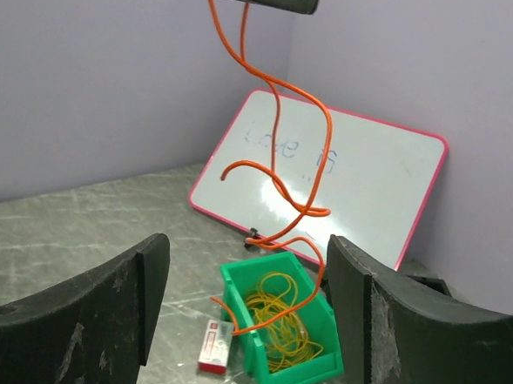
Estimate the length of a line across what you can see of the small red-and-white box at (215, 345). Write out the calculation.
Real size ≈ 7.0 cm
Opposite edges: (210, 372), (220, 321)
Size in pixels = √((220 - 210)² + (372 - 321)²) = 52 px
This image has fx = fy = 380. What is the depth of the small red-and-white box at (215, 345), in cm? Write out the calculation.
Distance = focal length × real size / size in pixels = 380 × 7.0 / 52 = 51.2 cm
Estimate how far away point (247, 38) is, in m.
0.85
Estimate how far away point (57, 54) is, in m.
0.65
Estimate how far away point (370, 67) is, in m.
0.76
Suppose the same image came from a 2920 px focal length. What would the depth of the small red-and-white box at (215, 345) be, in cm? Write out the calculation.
Distance = focal length × real size / size in pixels = 2920 × 7.0 / 52 = 393.1 cm
